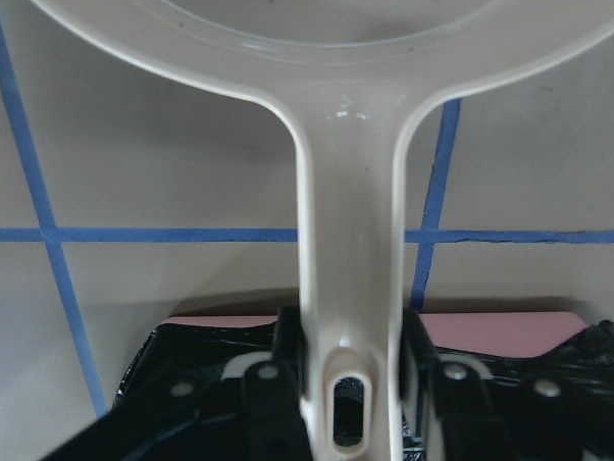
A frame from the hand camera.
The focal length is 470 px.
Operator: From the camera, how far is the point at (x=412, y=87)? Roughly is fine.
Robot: I'd say 14 cm.
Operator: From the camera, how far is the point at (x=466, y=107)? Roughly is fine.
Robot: I'd say 26 cm.
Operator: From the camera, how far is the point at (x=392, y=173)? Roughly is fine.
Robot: I'd say 14 cm.
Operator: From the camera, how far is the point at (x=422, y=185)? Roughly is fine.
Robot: I'd say 27 cm.
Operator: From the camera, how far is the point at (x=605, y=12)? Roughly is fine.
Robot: I'd say 13 cm.
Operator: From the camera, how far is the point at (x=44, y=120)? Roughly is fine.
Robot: I'd say 25 cm.
